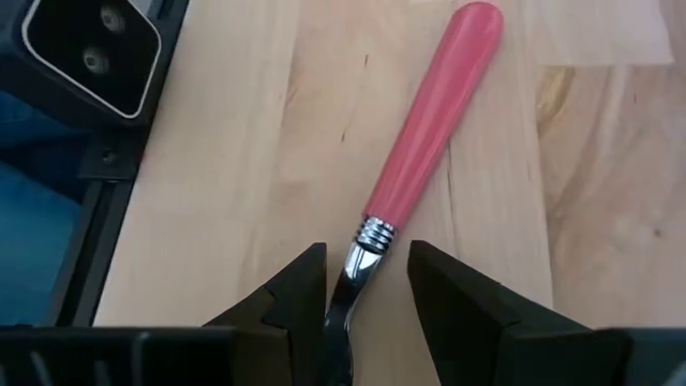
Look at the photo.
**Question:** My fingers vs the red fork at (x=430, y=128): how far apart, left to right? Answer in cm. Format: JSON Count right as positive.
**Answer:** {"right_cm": 1.6}

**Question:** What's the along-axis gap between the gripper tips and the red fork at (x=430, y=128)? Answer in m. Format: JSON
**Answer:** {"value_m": 0.008}

